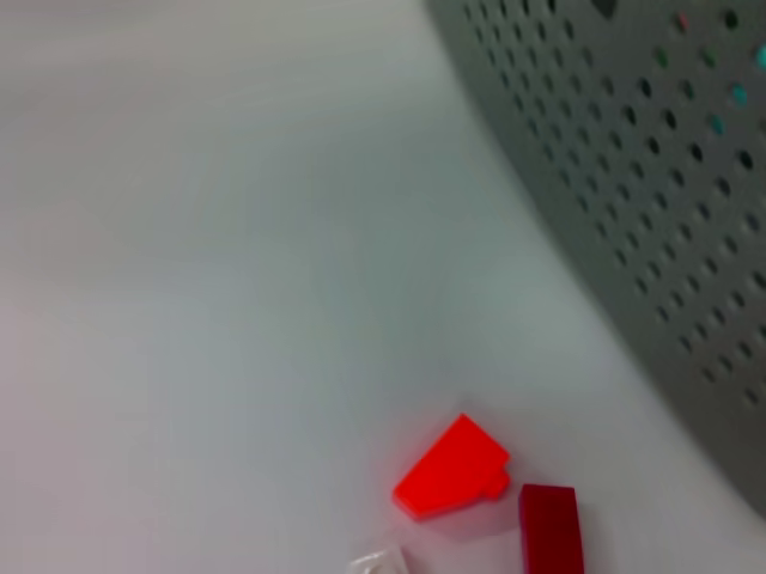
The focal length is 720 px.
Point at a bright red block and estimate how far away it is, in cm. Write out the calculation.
Pixel: (453, 483)
Endpoints: (420, 520), (494, 440)
Size in the image = √((494 - 420)² + (520 - 440)²) = 109 px
Actual size ≈ 3.3 cm
Distance from the camera = focal length × actual size / size in the image = 720 × 3.3 / 109 = 21.8 cm
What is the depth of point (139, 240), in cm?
26.1
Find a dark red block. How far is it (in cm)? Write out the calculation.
Pixel: (549, 533)
Endpoints: (521, 529), (579, 529)
Size in the image = 579 - 521 = 58 px
Actual size ≈ 1.7 cm
Distance from the camera = focal length × actual size / size in the image = 720 × 1.7 / 58 = 21.1 cm
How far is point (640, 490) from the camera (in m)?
0.229
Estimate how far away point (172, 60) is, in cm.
29.6
